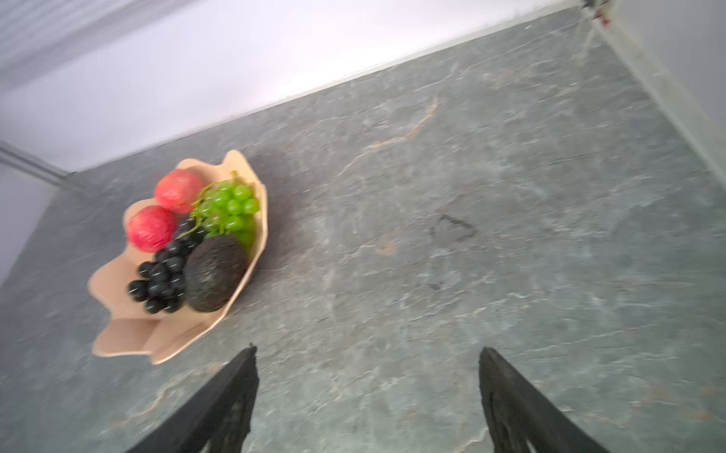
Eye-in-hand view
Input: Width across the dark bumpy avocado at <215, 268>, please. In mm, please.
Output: 56 millimeters wide.
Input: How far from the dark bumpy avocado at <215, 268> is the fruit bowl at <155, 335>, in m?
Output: The distance is about 0.123 meters.
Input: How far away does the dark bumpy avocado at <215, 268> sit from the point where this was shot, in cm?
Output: The dark bumpy avocado at <215, 268> sits about 25.8 centimeters away.
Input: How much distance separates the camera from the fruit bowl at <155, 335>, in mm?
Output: It's about 291 millimeters away.
